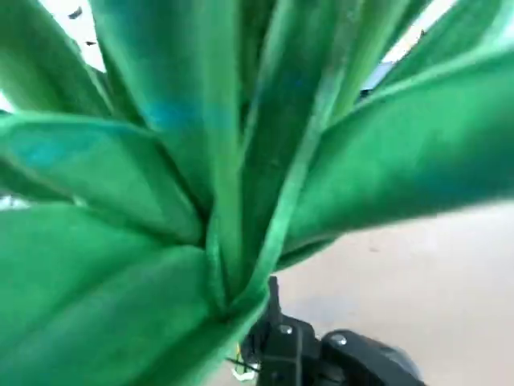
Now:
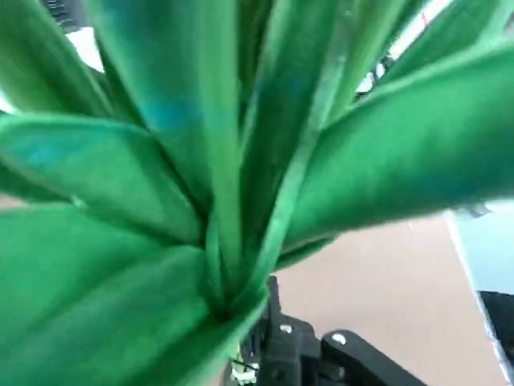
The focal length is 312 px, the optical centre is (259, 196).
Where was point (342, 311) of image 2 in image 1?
[424, 311]
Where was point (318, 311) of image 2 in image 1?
[400, 312]
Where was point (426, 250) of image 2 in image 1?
[498, 249]
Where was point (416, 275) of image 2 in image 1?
[492, 273]
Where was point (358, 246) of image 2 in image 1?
[432, 247]
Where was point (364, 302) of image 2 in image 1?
[444, 302]
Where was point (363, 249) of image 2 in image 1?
[437, 250]
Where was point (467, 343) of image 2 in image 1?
out of view
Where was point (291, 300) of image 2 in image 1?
[374, 302]
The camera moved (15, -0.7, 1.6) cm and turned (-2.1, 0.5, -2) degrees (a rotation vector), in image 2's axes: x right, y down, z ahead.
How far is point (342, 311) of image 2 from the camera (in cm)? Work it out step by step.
Match in image 1: (424, 311)
Lens distortion: small
Corrected for the turn = (424, 311) rotated by (2.1, -0.5, 2) degrees = (415, 303)
Parallax in x = 415 - 342 = 73 px
Pixels from centre = 415 - 259 = 156 px
Depth = (focal length * move right - pixels from centre * move ahead) / parallax = (312 * 15 - 156 * 1.6) / 73 = (4680 - 249.6) / 73 = 4430.4 / 73 = 60.7 cm
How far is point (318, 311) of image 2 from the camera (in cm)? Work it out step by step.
Match in image 1: (400, 312)
Lens distortion: small
Corrected for the turn = (400, 312) rotated by (2.1, -0.5, 2) degrees = (391, 303)
Parallax in x = 391 - 318 = 73 px
Pixels from centre = 391 - 259 = 132 px
Depth = (focal length * move right - pixels from centre * move ahead) / parallax = (312 * 15 - 132 * 1.6) / 73 = (4680 - 211.2) / 73 = 4468.8 / 73 = 61.2 cm
